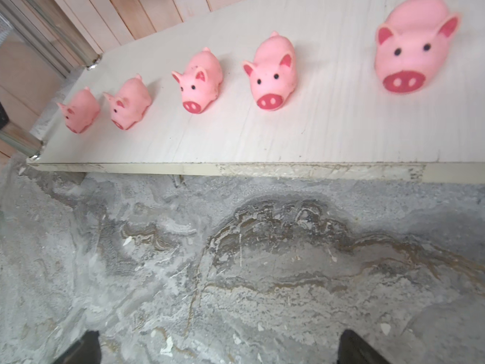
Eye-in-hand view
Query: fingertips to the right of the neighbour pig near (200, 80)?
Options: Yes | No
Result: Yes
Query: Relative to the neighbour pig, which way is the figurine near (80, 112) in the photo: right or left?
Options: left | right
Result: left
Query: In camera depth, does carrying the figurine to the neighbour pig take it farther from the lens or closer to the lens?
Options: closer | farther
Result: closer
